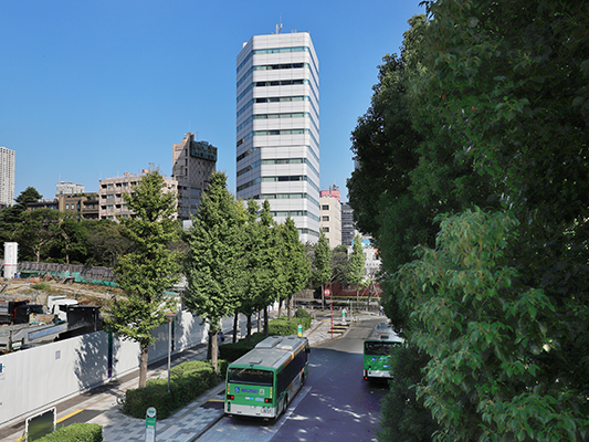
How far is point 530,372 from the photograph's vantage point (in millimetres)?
3679

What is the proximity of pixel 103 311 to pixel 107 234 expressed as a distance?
57857 mm

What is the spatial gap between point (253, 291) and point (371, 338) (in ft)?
24.3

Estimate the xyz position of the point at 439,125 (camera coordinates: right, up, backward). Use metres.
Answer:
(2.45, 1.62, -7.37)

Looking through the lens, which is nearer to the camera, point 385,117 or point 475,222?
point 475,222

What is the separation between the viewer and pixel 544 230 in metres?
4.50

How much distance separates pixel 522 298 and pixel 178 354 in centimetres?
2783

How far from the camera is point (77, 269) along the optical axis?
6621 centimetres

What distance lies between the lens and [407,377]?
11380mm

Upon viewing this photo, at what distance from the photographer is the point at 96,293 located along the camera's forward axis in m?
53.3

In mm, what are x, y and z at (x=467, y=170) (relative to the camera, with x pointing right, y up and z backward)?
(3141, 911, -7898)

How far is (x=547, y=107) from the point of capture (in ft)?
14.1

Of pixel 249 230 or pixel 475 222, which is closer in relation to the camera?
pixel 475 222

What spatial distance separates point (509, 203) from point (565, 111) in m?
1.09

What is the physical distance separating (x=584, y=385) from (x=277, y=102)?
68528 mm

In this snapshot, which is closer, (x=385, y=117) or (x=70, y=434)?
(x=70, y=434)

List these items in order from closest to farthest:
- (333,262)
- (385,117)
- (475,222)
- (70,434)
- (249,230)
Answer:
(475,222) → (70,434) → (385,117) → (249,230) → (333,262)

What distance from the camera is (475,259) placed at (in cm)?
404

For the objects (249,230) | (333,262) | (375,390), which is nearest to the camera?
(375,390)

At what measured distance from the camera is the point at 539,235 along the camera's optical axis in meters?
4.49

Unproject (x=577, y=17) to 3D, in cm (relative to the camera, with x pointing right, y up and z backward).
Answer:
(252, 182, -389)

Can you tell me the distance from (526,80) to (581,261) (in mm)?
1835

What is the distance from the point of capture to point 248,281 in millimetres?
24862
